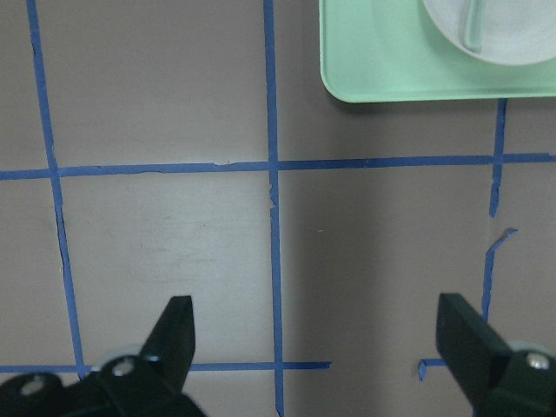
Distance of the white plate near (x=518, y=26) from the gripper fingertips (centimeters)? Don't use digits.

Forty centimetres.

